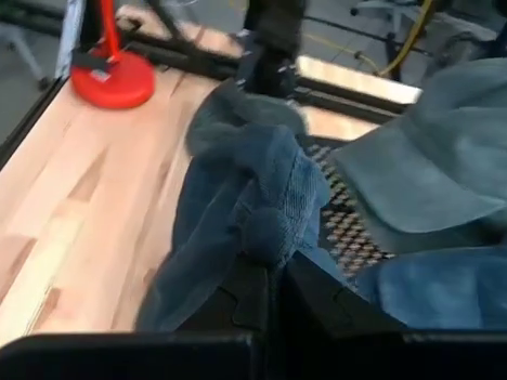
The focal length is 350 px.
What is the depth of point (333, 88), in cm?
78.2
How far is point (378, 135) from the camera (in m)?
0.395
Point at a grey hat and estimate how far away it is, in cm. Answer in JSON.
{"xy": [444, 166], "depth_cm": 34.5}
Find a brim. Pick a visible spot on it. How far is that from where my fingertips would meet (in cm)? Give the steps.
Where the fingertips would meet: pixel (274, 254), depth: about 10.9 cm
Brim: pixel (415, 198), depth: about 34.5 cm
Forward = object depth - fingertip depth = 34.5 - 10.9 = 23.6 cm
Right of the fingertips: about 16.3 cm
Down from the fingertips: about -1.5 cm
Total distance = sqrt(forward^2 + right^2 + down^2) = sqrt(23.6^2 + 16.3^2 + (-1.5)^2) = 28.7 cm
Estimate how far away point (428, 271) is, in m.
0.311
